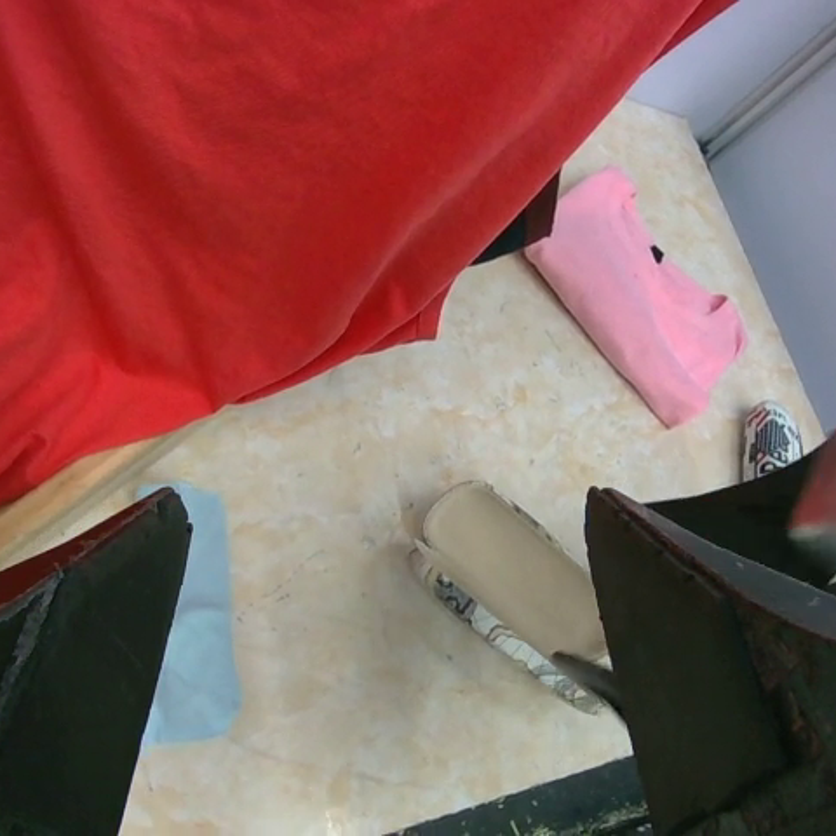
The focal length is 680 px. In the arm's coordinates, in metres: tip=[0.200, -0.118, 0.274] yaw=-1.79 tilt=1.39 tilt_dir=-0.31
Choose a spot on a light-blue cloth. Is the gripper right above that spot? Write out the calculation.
Light-blue cloth: pixel (197, 697)
Where the gripper would land: (170, 670)
Offset right in the picture ≈ 0.016 m
Offset up in the picture ≈ -0.013 m
Picture right, in the arm's axes = (cos(yaw), sin(yaw)) = (cos(-1.79), sin(-1.79)) = (-0.217, -0.976)
Picture up, in the arm's axes = (-sin(yaw), cos(yaw)) = (0.976, -0.217)
Move = offset right × picture right + offset up × picture up = 0.016 × (-0.217, -0.976) + (-0.013) × (0.976, -0.217) = (-0.016, -0.013) m
Target = tip + move = (0.200, -0.118) + (-0.016, -0.013) = (0.184, -0.131) m
Length of the move = √((-0.016)² + (-0.013)²) = 0.021 m
Lined up (within 0.02 m)? 0.021 ≥ 0.02, so no
